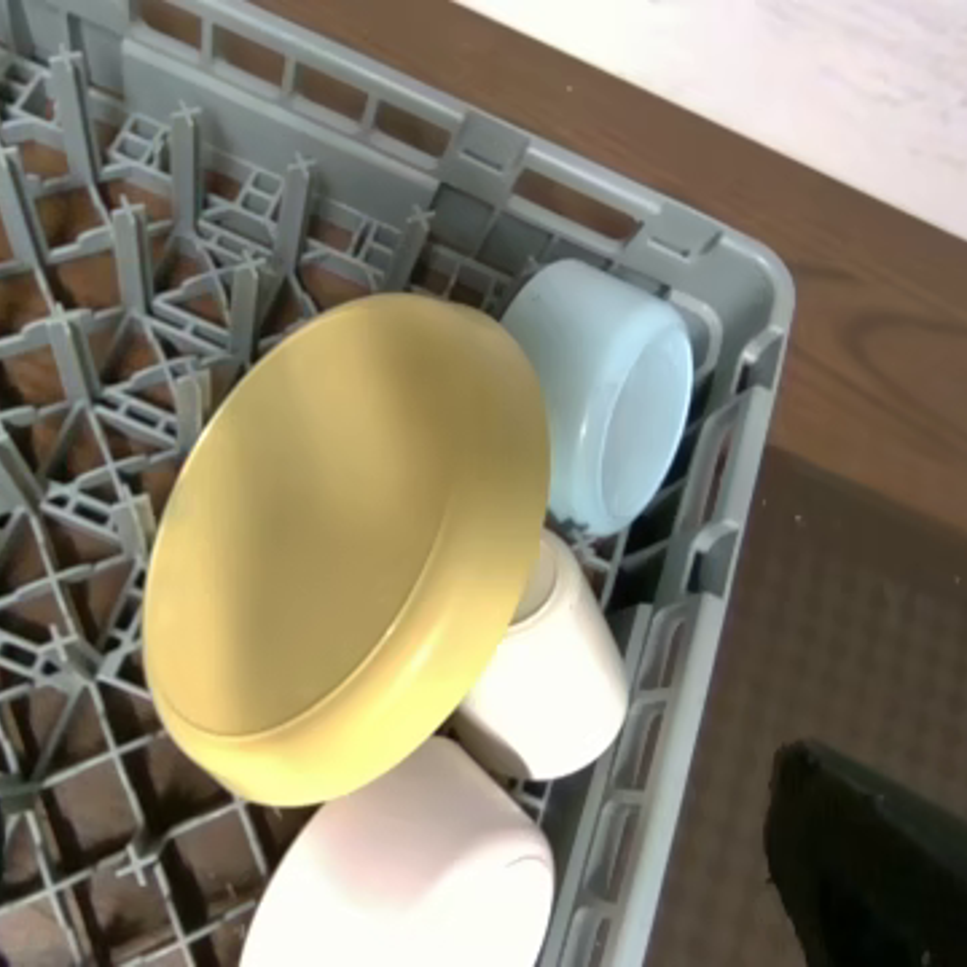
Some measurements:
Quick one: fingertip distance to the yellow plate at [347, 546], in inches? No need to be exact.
7 inches
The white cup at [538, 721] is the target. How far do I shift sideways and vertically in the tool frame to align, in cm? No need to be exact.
6 centimetres right / 14 centimetres down
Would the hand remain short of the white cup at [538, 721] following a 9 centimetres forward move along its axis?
yes
